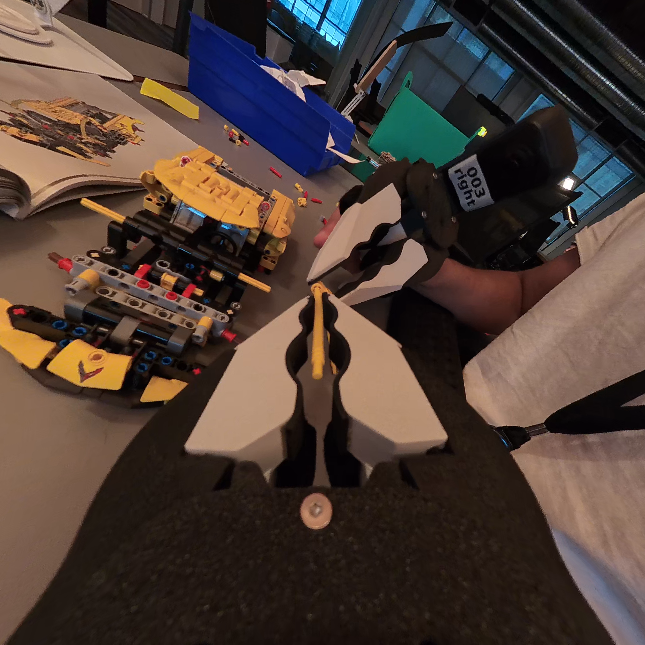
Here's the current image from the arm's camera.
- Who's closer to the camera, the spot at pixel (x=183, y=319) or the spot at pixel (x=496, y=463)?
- The spot at pixel (x=496, y=463)
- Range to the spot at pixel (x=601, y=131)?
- About 189.6 inches
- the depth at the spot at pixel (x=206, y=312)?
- About 6.8 inches
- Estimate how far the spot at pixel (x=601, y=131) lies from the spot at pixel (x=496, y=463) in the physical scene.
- About 301.7 inches
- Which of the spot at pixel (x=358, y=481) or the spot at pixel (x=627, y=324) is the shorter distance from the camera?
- The spot at pixel (x=358, y=481)
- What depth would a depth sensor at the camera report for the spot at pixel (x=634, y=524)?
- About 7.0 inches
